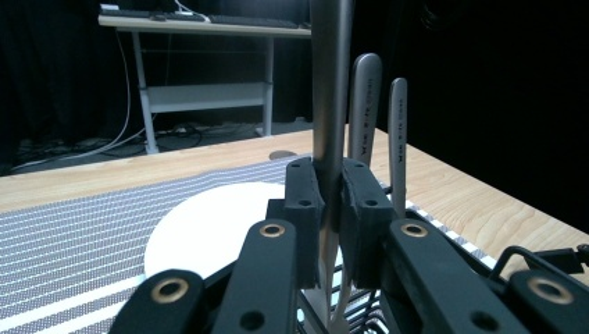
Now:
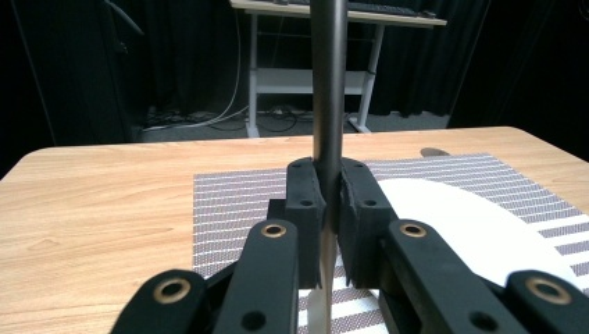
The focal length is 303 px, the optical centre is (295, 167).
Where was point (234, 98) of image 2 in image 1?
[127, 120]
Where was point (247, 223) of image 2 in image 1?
[51, 257]
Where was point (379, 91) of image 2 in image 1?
[280, 100]
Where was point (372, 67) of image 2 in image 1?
[269, 78]
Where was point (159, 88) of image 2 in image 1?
[31, 117]
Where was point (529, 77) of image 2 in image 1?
[396, 77]
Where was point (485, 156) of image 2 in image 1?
hidden
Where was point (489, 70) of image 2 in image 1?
hidden
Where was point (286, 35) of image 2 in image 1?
[177, 51]
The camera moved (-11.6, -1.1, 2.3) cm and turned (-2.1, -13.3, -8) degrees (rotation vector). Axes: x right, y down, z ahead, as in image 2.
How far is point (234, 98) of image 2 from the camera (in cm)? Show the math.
Same point in image 1: (127, 120)
Lens distortion: small
With the camera's turn undone = (127, 120) rotated by (2.1, 13.3, 8) degrees = (217, 97)
Shift in x = 217 - 234 = -17 px
Pixels from centre = 217 - 295 = -78 px
Depth = (focal length * move right - pixels from centre * move ahead) / shift = (303 * (-11.6) - (-78) * 2.3) / (-17) = (-3514.8 - (-179.4)) / (-17) = -3335.4 / (-17) = 196.2 cm
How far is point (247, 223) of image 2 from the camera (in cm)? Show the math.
Same point in image 1: (51, 257)
Lens distortion: small
With the camera's turn undone = (51, 257) rotated by (2.1, 13.3, 8) degrees = (144, 208)
Shift in x = 144 - 247 = -103 px
Pixels from centre = 144 - 295 = -151 px
Depth = (focal length * move right - pixels from centre * move ahead) / shift = (303 * (-11.6) - (-151) * 2.3) / (-103) = (-3514.8 - (-347.3)) / (-103) = -3167.5 / (-103) = 30.8 cm
